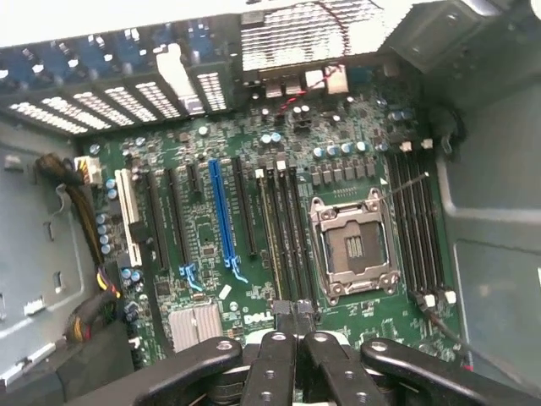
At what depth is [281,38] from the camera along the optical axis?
230mm

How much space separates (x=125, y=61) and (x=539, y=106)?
258 millimetres

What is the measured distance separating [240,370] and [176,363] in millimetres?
18

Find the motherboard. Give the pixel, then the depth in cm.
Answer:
[254,229], 31.6 cm

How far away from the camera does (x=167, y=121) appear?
0.310m

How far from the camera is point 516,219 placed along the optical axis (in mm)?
239

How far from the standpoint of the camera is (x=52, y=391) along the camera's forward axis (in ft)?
0.620

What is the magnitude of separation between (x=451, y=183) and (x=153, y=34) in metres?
0.279

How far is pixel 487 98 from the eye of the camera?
24.9 cm

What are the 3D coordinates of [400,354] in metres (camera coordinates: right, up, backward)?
(0.038, -0.043, -0.097)

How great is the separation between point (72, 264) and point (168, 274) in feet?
0.264

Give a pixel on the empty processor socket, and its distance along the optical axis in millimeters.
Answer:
[355, 250], 318 millimeters

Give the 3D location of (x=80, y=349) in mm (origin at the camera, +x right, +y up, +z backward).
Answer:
(-126, -95, -220)

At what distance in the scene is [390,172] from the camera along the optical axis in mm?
319

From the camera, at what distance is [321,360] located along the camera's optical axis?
0.093 metres

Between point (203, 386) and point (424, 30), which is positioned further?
point (424, 30)

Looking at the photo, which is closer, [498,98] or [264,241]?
[498,98]

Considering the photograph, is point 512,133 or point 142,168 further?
point 142,168

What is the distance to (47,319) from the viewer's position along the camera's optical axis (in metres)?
0.229
